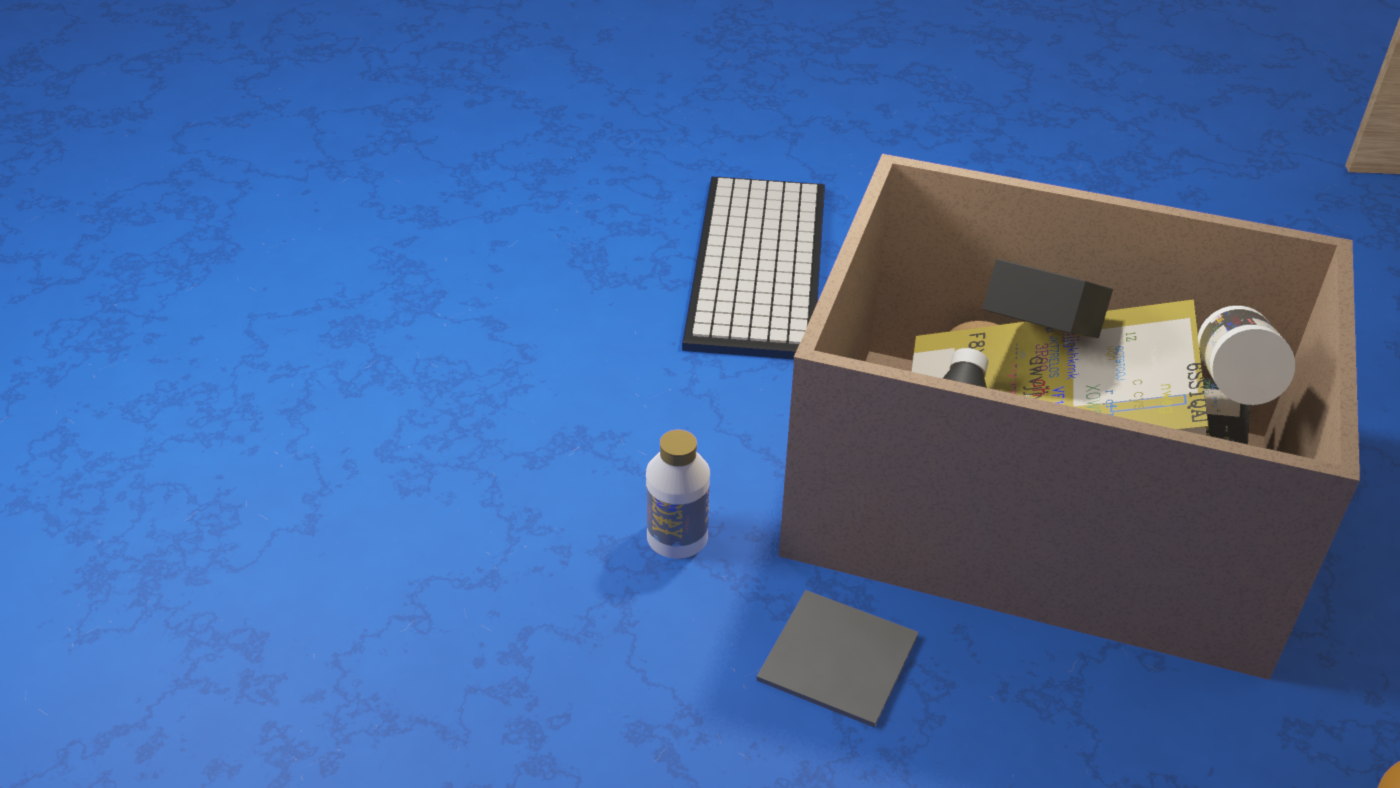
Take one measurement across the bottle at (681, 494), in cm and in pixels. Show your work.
Physical size ≈ 5.1 cm
Endpoints: (646, 494), (708, 494)
Size in the image = 708 - 646 = 62 px
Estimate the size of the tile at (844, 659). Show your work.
Physical size ≈ 9.7 cm
Endpoints: (781, 634), (896, 680)
Size in the image = √((896 - 781)² + (680 - 634)²) = 124 px
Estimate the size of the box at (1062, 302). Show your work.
Physical size ≈ 10.4 cm
Endpoints: (989, 283), (1105, 314)
Size in the image = √((1105 - 989)² + (314 - 283)²) = 120 px
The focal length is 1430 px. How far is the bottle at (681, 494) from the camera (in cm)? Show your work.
Distance from the camera = focal length · physical size / size in the image = 1430 · 5.1 / 62 = 117.6 cm
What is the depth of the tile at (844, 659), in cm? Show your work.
Distance from the camera = focal length · physical size / size in the image = 1430 · 9.7 / 124 = 111.9 cm
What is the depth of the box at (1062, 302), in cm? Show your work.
Distance from the camera = focal length · physical size / size in the image = 1430 · 10.4 / 120 = 123.9 cm
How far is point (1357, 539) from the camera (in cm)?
123.5
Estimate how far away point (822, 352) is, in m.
1.068
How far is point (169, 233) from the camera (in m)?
1.547
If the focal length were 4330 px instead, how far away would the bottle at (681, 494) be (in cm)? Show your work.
Distance from the camera = focal length · physical size / size in the image = 4330 · 5.1 / 62 = 356.2 cm
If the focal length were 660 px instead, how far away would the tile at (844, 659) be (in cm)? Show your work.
Distance from the camera = focal length · physical size / size in the image = 660 · 9.7 / 124 = 51.6 cm
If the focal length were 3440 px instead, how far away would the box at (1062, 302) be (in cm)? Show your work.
Distance from the camera = focal length · physical size / size in the image = 3440 · 10.4 / 120 = 298.1 cm
